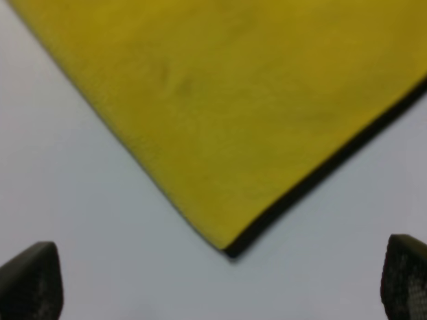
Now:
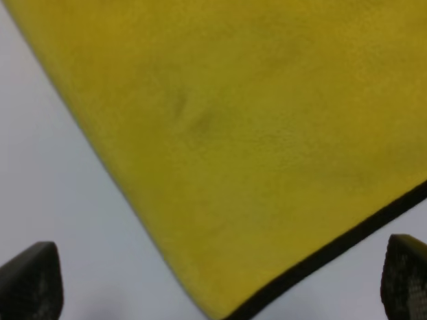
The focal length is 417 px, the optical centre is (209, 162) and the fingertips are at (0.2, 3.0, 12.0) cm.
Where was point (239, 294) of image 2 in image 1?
[238, 224]
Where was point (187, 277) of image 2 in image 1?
[193, 214]
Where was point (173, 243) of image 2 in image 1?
[177, 187]
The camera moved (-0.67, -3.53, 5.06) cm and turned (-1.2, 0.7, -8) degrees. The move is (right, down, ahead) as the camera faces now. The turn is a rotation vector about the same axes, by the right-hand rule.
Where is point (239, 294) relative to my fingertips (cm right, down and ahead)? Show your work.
In image 1: (238, 224)
Lens distortion: small
Without the rotation = (238, 224) rotated by (1.2, -0.7, 8) degrees = (225, 218)
Shift in y = 218 - 294 = -76 px
Pixels from centre = 218 - 162 = 56 px
Depth = (focal length × move down - pixels from centre × move ahead) / shift = (417 × (-3.53) - 56 × 5.06) / (-76) = (-1472.01 - 283.36) / (-76) = -1755.37 / (-76) = 23.1 cm
Right of the camera = (x - centre x) × depth / focal length = (239 - 209) × 23.1 / 417 = 1.7 cm
Down from the camera = (y - centre y) × depth / focal length = (294 - 162) × 23.1 / 417 = 7.3 cm
From the fingertips = (right, down, depth) - fingertips = (1.7, 7.3, 23.1) - (0.2, 3.0, 12.0) = (1.5, 4.3, 11.1) cm
Would the fingertips close on that exact spot? no
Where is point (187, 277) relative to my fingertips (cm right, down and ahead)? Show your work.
In image 1: (193, 214)
Lens distortion: small
Without the rotation = (193, 214) rotated by (1.2, -0.7, 8) degrees = (181, 202)
Shift in y = 202 - 277 = -75 px
Pixels from centre = 202 - 162 = 40 px
Depth = (focal length × move down - pixels from centre × move ahead) / shift = (417 × (-3.53) - 40 × 5.06) / (-75) = (-1472.01 - 202.4) / (-75) = -1674.41 / (-75) = 22.3 cm
Right of the camera = (x - centre x) × depth / focal length = (187 - 209) × 22.3 / 417 = -1.2 cm
Down from the camera = (y - centre y) × depth / focal length = (277 - 162) × 22.3 / 417 = 6.1 cm
From the fingertips = (right, down, depth) - fingertips = (-1.2, 6.1, 22.3) - (0.2, 3.0, 12.0) = (-1.4, 3.1, 10.3) cm
Would the fingertips close on that exact spot? no
